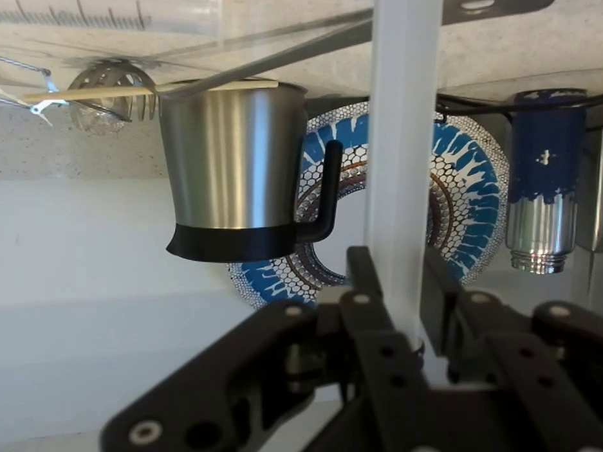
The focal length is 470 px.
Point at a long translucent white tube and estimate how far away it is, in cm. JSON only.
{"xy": [406, 117], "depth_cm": 15.9}
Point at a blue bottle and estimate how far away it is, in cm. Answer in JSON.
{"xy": [547, 157], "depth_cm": 50.0}
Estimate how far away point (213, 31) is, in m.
0.168
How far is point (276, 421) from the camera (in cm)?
11.4
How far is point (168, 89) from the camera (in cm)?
33.8
